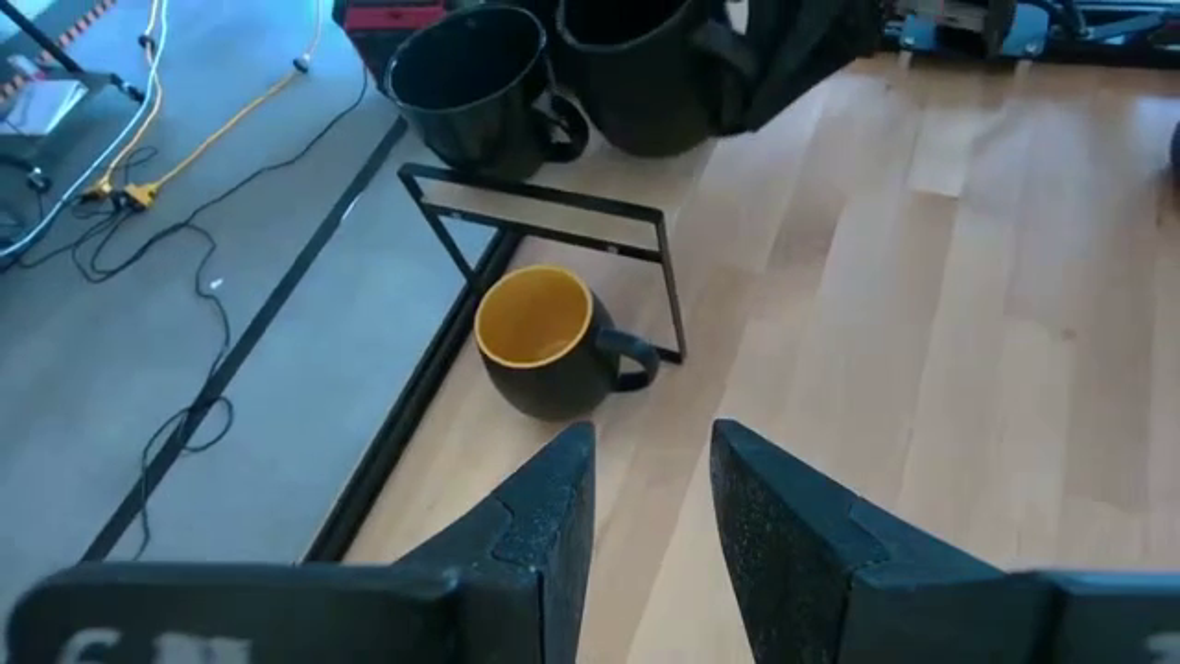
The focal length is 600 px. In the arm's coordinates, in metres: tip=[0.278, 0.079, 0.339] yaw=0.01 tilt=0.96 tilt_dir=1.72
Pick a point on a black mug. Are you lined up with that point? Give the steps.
Black mug: at (469, 80)
Where the gripper would land if it went straight down: (709, 656)
Gap right in the picture ≈ -0.125 m
Gap up in the picture ≈ 0.337 m
Picture right, in the arm's axes = (cos(yaw), sin(yaw)) = (cos(0.01), sin(0.01)) = (1.000, 0.010)
Picture up, in the arm's axes = (-sin(yaw), cos(yaw)) = (-0.010, 1.000)
Move = gap right · picture right + gap up · picture up = -0.125 · (1.000, 0.010) + 0.337 · (-0.010, 1.000) = (-0.128, 0.336) m
Target = tip + move = (0.278, 0.079) + (-0.128, 0.336) = (0.150, 0.415) m
Distance to move = √((-0.128)² + 0.336²) = 0.360 m
Lined up (within 0.02 m)? 0.360 ≥ 0.02, so no
